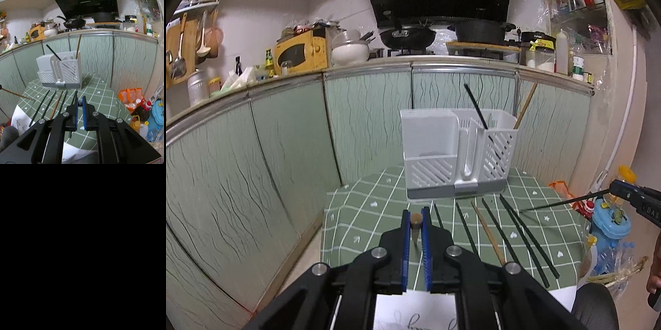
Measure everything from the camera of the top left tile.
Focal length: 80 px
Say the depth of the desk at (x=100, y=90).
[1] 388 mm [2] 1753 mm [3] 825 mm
1
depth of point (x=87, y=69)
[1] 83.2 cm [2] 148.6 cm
1
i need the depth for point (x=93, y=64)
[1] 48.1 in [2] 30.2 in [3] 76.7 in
2
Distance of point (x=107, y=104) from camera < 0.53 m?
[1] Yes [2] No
1
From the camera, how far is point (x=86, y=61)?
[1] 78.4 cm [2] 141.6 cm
1
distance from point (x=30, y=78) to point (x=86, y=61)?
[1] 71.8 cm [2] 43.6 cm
1
